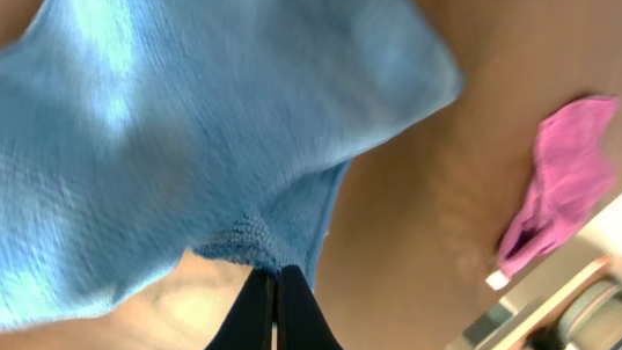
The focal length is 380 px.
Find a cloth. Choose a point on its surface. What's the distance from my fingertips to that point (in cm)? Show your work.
Where the fingertips would meet: at (272, 296), depth ≈ 9.5 cm
Cloth: at (573, 175), depth ≈ 39.1 cm
Ahead = object depth - fingertip depth = 39.1 - 9.5 = 29.6 cm
Right of the fingertips ≈ 31.6 cm
Down from the fingertips ≈ -1.7 cm
Distance = √(ahead² + right² + down²) = √(29.6² + 31.6² + (-1.7)²) = 43.3 cm
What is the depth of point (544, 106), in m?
0.358
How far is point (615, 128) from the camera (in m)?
0.472
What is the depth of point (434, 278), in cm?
45.7
